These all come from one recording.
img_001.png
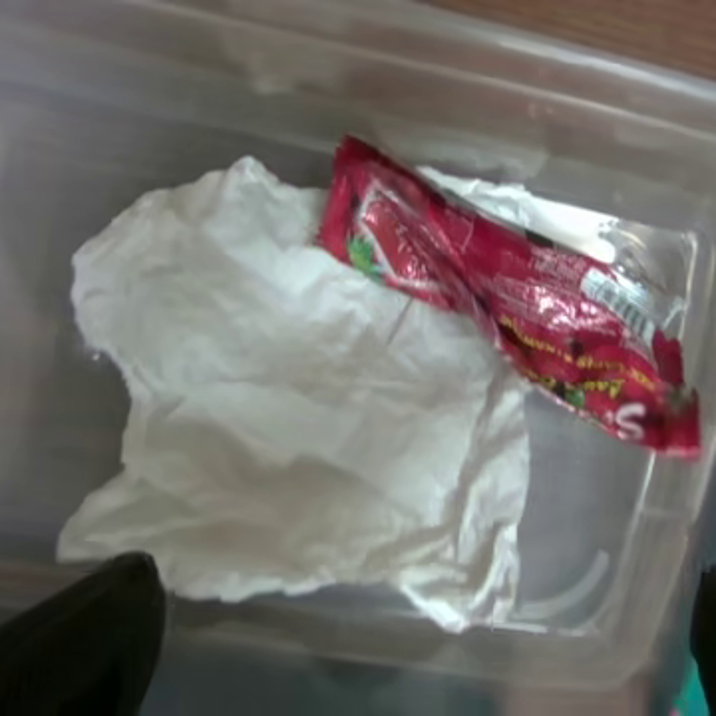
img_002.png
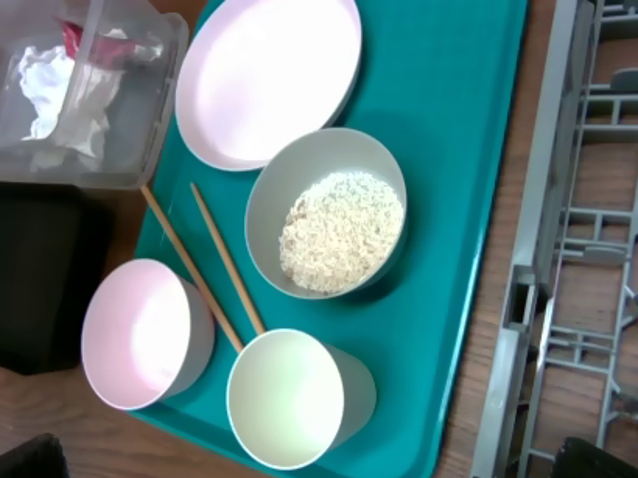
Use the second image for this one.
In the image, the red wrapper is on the left.
